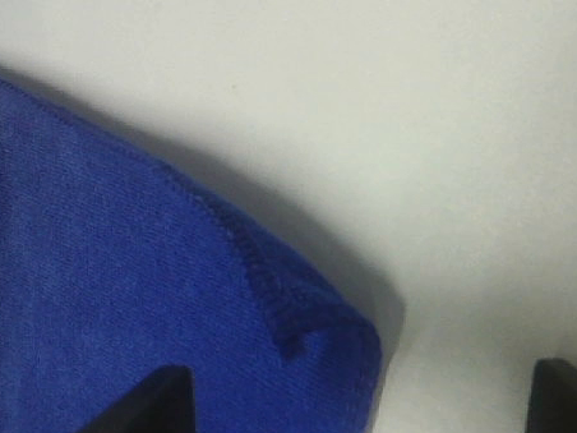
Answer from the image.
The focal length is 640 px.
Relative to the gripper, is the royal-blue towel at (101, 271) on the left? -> yes
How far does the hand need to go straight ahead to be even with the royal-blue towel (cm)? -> about 7.6 centimetres
